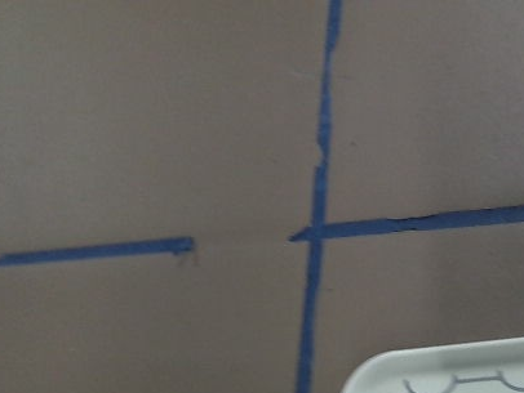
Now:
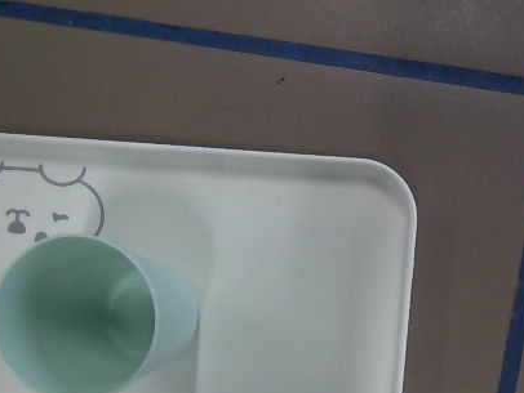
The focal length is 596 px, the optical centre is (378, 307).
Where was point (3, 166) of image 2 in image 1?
[457, 380]
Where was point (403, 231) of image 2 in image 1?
out of view
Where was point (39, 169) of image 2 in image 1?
[499, 377]
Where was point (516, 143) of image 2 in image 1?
out of view
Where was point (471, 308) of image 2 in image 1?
out of view
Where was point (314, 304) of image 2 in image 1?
out of view
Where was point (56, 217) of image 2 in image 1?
out of view
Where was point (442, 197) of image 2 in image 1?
out of view
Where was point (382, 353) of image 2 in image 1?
out of view
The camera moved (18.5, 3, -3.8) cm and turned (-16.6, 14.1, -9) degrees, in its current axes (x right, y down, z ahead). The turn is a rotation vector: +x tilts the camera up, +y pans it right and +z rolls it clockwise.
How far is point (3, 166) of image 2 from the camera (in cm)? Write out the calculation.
In image 1: (457, 380)
Lens distortion: small
Without the rotation = (457, 380) rotated by (16.6, -14.1, 9) degrees = (310, 206)
Parallax in x = 310 - 3 = 307 px
Pixels from centre = 310 - 378 = -68 px
Depth = (focal length · move right - pixels from centre · move ahead) / parallax = (596 · 18.5 - (-68) · (-3.8)) / 307 = (11026 - 258.4) / 307 = 10767.6 / 307 = 35.1 cm
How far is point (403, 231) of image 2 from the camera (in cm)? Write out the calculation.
In image 1: out of view, so can't triangulate
Depth by eye ≈ 34.1 cm
